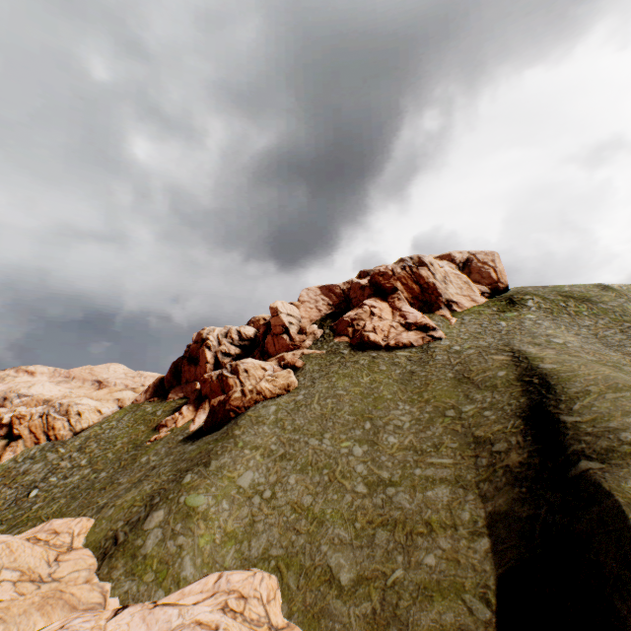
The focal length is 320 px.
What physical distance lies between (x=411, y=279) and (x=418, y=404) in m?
26.4

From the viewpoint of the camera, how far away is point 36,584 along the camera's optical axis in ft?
55.0

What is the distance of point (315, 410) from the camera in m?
31.4

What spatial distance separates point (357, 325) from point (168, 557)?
1345 inches

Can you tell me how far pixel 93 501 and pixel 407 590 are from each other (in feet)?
91.2

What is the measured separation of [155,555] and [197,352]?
1580 inches

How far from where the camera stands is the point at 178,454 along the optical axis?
1222 inches

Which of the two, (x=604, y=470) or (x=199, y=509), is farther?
(x=199, y=509)

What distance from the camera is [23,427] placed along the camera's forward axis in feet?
156

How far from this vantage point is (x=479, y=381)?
29.7 m

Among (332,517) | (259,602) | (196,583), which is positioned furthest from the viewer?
(332,517)

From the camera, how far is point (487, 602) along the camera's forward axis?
42.1ft

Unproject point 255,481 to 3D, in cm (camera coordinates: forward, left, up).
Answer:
(2377, 449, -1251)

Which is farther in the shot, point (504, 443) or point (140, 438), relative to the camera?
point (140, 438)

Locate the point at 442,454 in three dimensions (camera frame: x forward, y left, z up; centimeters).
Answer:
(2248, -903, -987)

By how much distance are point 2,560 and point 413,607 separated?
2132 centimetres

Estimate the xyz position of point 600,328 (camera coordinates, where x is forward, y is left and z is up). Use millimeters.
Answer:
(38281, -34633, -1615)

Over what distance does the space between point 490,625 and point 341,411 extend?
19.3 m

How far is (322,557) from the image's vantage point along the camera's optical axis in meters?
17.6

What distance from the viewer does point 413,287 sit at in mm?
50781

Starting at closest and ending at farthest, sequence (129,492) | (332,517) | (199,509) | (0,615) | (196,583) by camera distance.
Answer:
(0,615) < (196,583) < (332,517) < (199,509) < (129,492)

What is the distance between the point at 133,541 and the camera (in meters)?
19.9

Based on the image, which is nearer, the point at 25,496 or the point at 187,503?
the point at 187,503
